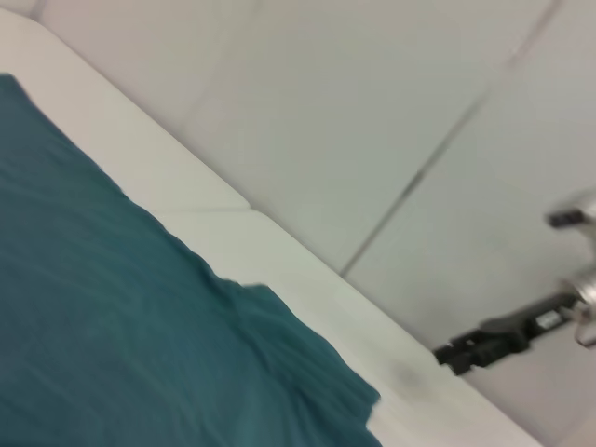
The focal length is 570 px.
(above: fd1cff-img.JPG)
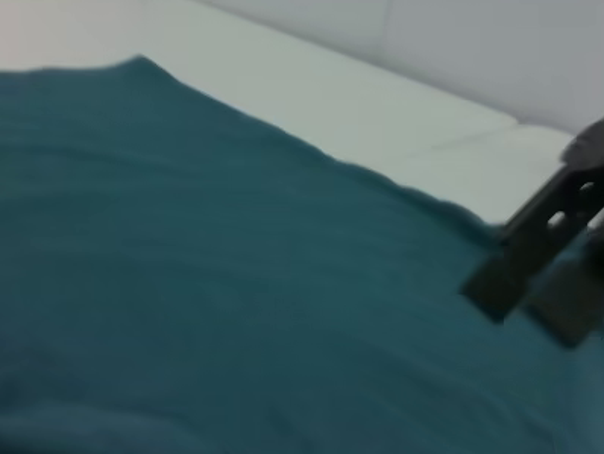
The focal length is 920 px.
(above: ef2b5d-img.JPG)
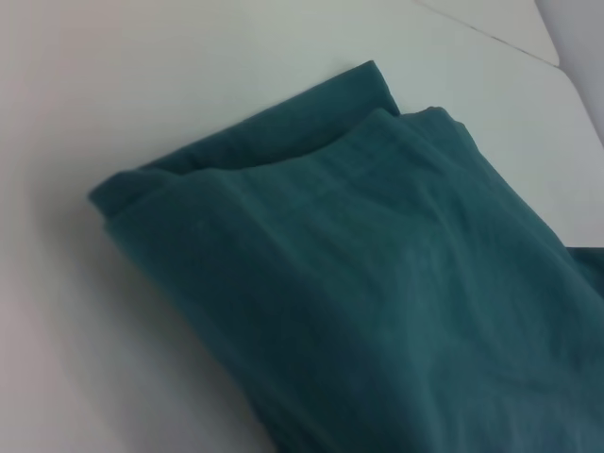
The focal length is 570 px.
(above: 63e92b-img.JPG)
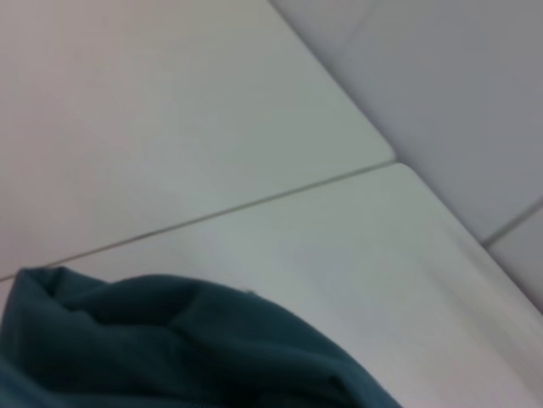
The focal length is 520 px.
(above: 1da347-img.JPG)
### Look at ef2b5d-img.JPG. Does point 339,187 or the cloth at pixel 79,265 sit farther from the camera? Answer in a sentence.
For point 339,187 versus the cloth at pixel 79,265, the deeper object is point 339,187.

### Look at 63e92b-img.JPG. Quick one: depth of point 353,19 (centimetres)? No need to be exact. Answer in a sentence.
The range from the camera to point 353,19 is 36 centimeters.

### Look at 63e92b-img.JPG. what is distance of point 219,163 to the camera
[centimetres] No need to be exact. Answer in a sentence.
The camera is separated from point 219,163 by 23 centimeters.

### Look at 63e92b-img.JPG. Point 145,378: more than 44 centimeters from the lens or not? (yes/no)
no

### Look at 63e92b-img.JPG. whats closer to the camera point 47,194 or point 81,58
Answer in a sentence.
Looking at point 47,194 and point 81,58, what sits nearer the lens is point 47,194.

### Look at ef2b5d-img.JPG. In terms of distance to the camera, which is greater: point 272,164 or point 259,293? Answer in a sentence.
From the camera's viewpoint, the farther of point 272,164 and point 259,293 is point 272,164.

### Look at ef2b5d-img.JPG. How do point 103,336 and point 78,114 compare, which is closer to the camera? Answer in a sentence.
Of point 103,336 and point 78,114, the lower depth value goes to point 103,336.

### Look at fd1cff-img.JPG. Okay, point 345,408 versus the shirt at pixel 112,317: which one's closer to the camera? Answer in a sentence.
Of point 345,408 and the shirt at pixel 112,317, the shallower in depth is the shirt at pixel 112,317.

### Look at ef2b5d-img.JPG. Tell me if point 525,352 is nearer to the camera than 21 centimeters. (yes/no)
no

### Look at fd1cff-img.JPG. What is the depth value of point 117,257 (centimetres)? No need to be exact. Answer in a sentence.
The z-distance from the camera to point 117,257 is 53 centimeters.

